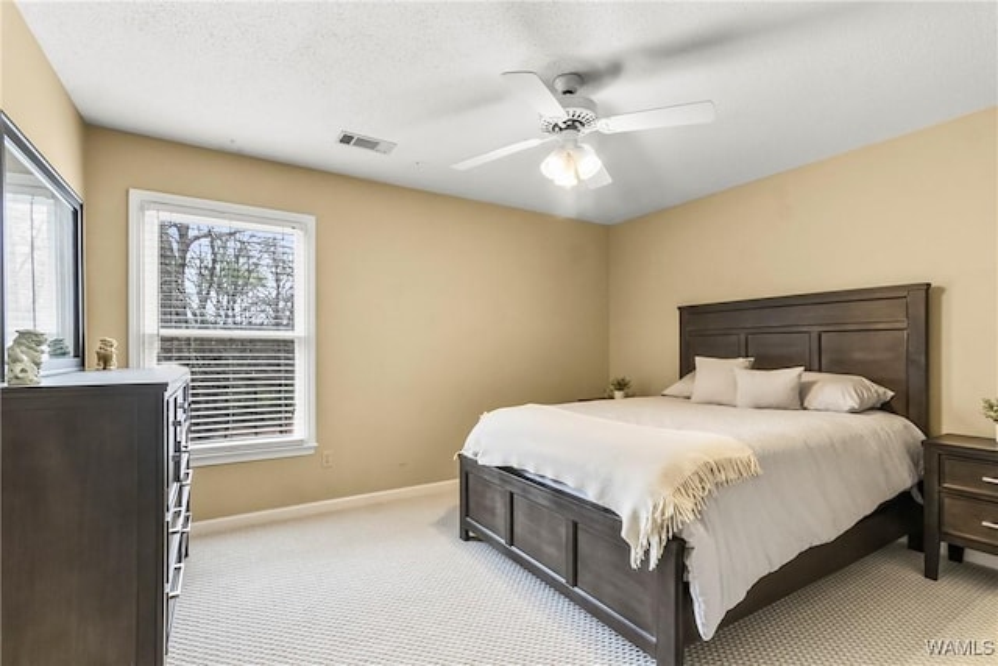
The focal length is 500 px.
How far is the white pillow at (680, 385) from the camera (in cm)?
415.6
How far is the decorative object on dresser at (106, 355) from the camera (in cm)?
250.2
